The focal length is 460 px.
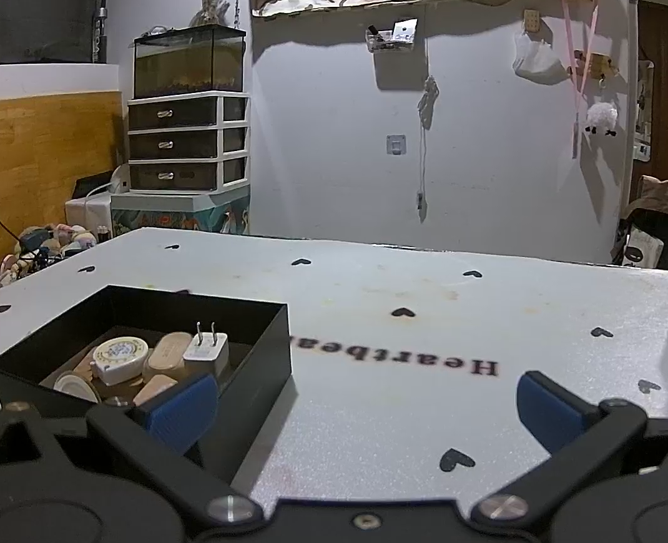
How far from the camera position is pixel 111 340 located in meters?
0.37

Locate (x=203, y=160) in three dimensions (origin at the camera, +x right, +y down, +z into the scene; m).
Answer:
(-0.355, -0.296, 1.199)

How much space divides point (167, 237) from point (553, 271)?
661 millimetres

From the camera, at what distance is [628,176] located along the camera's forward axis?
105.6cm

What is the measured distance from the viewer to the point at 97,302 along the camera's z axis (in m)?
0.40

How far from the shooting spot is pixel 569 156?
1088 millimetres

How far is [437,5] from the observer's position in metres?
1.07

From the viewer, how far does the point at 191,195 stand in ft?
3.86

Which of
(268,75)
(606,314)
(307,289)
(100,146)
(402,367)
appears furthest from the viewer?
(100,146)

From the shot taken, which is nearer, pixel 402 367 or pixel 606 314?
pixel 402 367

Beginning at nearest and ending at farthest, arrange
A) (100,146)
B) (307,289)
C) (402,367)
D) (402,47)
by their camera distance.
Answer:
(402,367), (307,289), (402,47), (100,146)

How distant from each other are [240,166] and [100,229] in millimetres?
462

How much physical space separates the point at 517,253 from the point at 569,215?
7.11 inches

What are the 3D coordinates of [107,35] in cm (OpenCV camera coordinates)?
(-84.5, -84.3, 139.0)

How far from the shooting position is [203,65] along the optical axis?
1.15 meters

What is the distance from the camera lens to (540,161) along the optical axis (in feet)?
3.67

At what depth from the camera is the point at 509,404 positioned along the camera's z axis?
340mm

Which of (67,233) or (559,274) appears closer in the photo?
(559,274)

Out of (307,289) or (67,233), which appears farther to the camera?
(67,233)

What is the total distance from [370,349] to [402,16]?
3.326ft

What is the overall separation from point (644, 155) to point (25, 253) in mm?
3432

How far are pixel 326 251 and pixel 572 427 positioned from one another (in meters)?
0.65

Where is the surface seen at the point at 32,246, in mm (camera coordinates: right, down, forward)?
(-784, -60, 1022)
